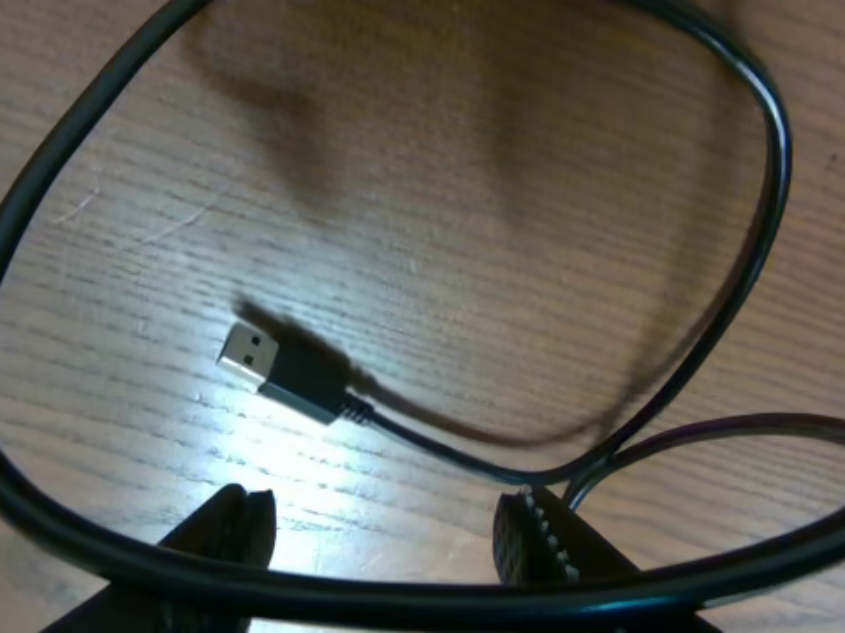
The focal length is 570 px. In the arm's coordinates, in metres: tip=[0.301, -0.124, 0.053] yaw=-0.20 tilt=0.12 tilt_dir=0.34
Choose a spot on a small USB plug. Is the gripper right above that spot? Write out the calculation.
Small USB plug: at (298, 375)
Going straight down, the gripper lands at: (358, 352)
Error right in the picture ≈ -0.016 m
Error up in the picture ≈ -0.001 m
Picture right, in the arm's axes = (cos(yaw), sin(yaw)) = (cos(-0.20), sin(-0.20)) = (0.980, -0.199)
Picture up, in the arm's axes = (-sin(yaw), cos(yaw)) = (0.199, 0.980)
Move = error right × picture right + error up × picture up = -0.016 × (0.980, -0.199) + (-0.001) × (0.199, 0.980) = (-0.016, 0.002) m
New position = tip + move = (0.301, -0.124) + (-0.016, 0.002) = (0.285, -0.122) m
Length of the move = √((-0.016)² + 0.002²) = 0.016 m
Lined up (within 0.02 m)? 0.016 < 0.02, so yes
